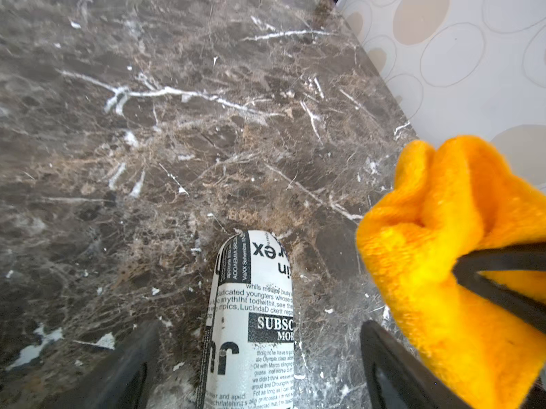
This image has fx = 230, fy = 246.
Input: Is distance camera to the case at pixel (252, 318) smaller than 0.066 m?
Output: no
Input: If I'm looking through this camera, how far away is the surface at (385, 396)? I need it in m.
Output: 0.083 m
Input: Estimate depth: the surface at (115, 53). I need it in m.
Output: 0.211 m
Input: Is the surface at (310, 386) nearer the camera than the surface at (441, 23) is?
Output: yes
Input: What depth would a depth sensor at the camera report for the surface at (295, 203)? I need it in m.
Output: 0.255 m
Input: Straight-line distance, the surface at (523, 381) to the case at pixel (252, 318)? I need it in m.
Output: 0.145 m
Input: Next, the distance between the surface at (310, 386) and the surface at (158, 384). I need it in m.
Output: 0.118 m
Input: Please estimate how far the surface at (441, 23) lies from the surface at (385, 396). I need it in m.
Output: 0.646 m
